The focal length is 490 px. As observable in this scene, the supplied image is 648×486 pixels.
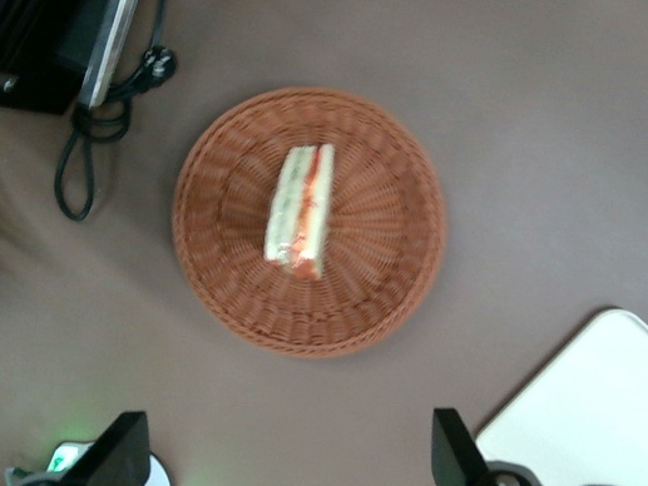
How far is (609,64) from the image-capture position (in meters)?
0.515

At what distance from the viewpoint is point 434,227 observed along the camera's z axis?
0.508 meters

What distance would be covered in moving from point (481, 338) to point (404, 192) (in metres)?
0.206

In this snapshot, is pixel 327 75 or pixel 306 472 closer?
pixel 327 75

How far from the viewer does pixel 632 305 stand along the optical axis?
1.821 feet

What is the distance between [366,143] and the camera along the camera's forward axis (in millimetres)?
541

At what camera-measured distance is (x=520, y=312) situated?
1.872 feet

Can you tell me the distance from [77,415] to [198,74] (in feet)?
1.526

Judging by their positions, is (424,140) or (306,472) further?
(306,472)

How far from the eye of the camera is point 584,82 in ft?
1.709

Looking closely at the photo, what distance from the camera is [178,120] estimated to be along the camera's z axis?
1.883 ft

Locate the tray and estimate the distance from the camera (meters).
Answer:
(632,406), 0.573 meters

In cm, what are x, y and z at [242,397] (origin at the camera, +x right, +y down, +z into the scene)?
(-10.4, 19.9, 62.6)

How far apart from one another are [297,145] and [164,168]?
16.3 cm

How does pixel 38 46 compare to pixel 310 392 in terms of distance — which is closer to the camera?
pixel 38 46

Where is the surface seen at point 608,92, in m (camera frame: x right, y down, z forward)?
(0.314, -0.167, 0.520)

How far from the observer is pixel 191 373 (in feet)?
2.057

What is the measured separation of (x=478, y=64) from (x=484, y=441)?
45.6cm
